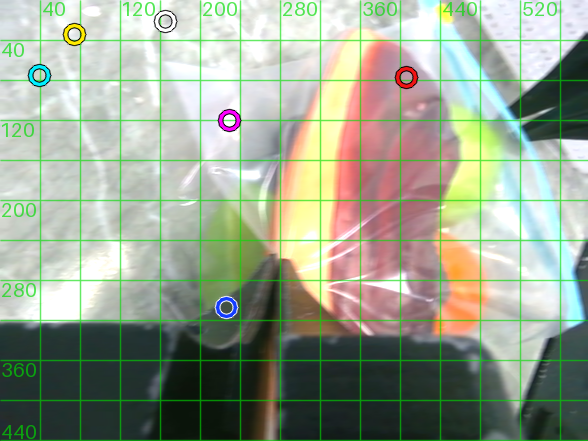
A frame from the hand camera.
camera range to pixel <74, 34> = 208 millimeters
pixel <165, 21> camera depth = 231 millimeters
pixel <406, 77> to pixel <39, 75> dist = 203 millimeters
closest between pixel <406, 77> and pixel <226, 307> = pixel <226, 307>
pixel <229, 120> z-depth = 237 millimeters
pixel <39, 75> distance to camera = 197 millimeters
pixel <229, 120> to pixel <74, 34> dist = 100 millimeters
